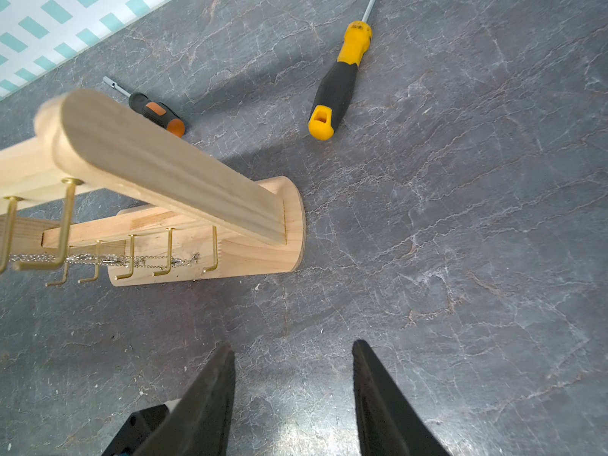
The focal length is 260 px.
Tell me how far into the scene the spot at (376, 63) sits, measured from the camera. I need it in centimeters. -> 26.0 centimeters
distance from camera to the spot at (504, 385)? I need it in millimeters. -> 193 millimeters
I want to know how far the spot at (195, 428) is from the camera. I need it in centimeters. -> 6.5 centimeters
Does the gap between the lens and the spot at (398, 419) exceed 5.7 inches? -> nope
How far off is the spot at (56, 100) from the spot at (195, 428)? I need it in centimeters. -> 10.4 centimeters
